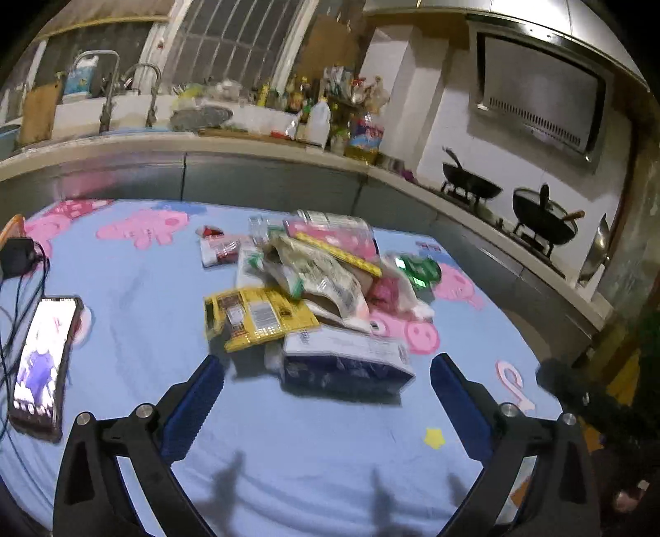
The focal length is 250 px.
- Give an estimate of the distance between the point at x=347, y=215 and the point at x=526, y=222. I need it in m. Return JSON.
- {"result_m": 0.794}
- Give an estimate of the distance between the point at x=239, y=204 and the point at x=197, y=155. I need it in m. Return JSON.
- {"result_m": 0.229}
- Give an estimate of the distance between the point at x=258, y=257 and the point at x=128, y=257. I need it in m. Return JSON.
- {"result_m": 0.199}
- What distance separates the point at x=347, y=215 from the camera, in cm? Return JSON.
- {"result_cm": 114.1}
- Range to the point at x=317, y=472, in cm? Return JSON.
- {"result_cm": 15.6}
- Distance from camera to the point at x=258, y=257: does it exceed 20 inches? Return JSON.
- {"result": false}
